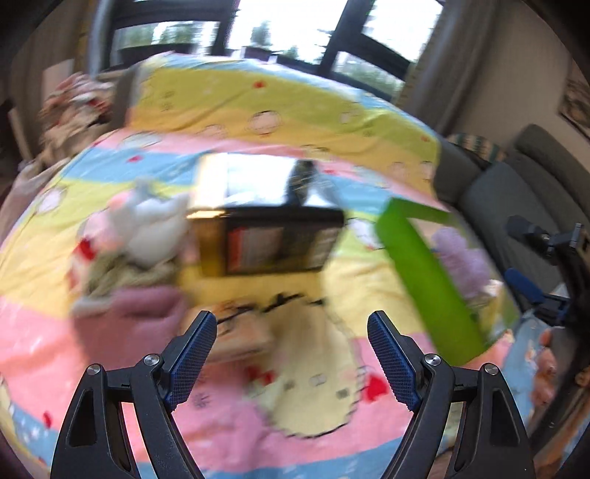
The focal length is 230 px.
[INFO] camera range to pixel column 122, row 107 (mm): 381
[INFO] pixel column 199, row 428 distance to camera (mm): 127
[INFO] depth of the carton at pixel column 273, row 236 (mm): 203
